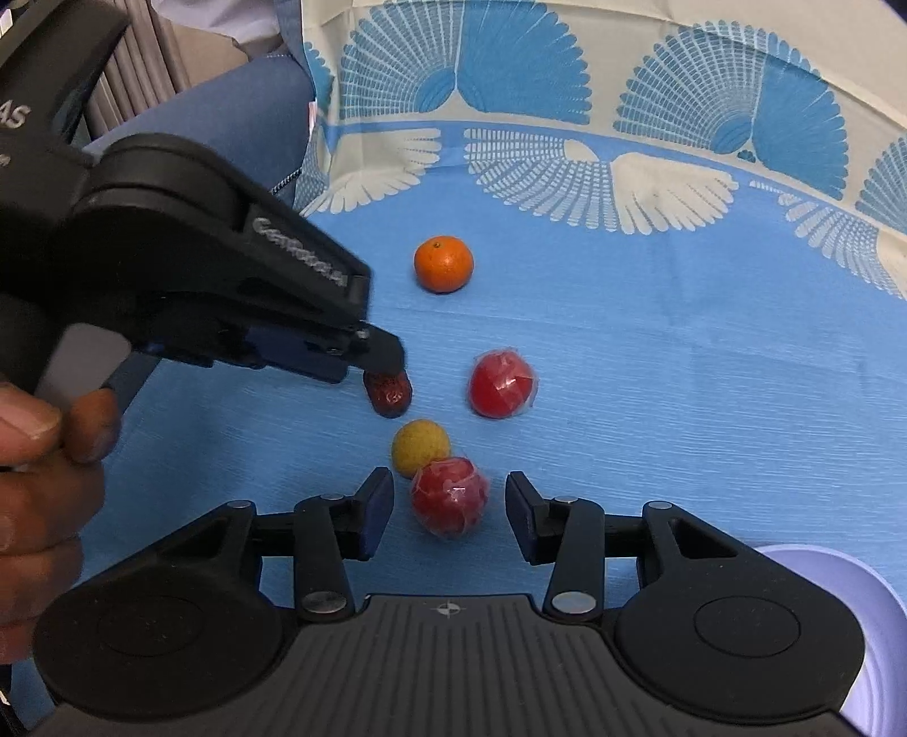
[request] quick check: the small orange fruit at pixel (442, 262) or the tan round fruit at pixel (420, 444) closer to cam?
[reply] tan round fruit
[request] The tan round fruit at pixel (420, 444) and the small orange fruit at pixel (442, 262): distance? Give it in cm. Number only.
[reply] 12.6
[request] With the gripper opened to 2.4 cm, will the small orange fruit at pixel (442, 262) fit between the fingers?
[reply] no
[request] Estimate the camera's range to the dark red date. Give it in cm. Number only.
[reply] 20.9
